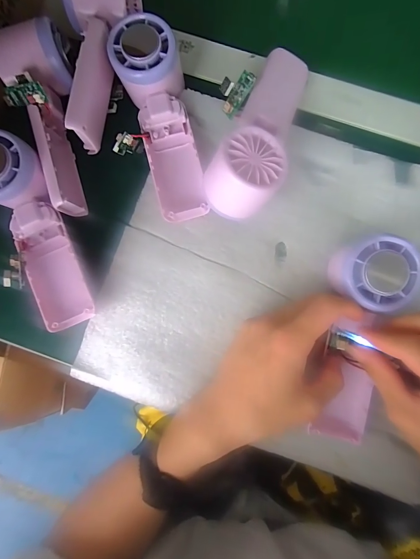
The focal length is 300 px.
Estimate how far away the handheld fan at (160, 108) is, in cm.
26.8
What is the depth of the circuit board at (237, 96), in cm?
26.5
